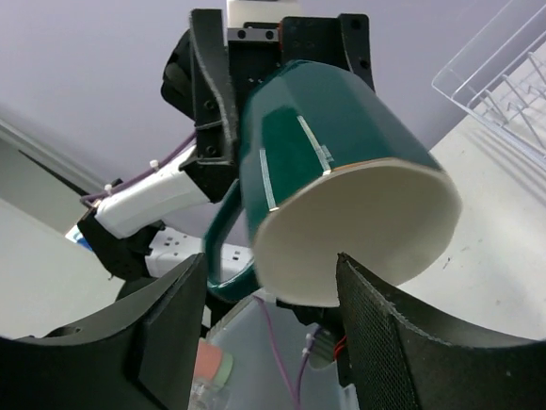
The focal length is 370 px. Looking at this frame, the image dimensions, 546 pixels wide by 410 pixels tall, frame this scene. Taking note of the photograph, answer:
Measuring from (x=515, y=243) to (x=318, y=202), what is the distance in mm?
389

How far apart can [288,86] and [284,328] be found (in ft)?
2.12

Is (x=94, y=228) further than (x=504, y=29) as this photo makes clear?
No

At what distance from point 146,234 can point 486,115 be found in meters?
0.56

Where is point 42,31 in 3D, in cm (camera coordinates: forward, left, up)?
(65.5, 41.0, 30.9)

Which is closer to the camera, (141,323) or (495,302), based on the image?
(141,323)

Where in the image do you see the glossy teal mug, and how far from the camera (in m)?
[341,137], 0.129 m

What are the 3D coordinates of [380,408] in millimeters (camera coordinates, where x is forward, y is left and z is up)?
(87, -26, -49)

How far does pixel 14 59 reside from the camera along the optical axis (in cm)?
68.3

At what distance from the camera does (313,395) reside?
1.774 ft

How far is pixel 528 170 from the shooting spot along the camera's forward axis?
457 millimetres

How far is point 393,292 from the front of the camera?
99mm

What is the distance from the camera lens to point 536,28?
598 millimetres

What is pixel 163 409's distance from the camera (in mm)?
90

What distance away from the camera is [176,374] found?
0.332 ft

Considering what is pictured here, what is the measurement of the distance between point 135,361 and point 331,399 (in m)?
0.50

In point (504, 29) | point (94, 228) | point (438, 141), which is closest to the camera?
point (94, 228)

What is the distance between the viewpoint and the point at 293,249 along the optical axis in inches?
5.36
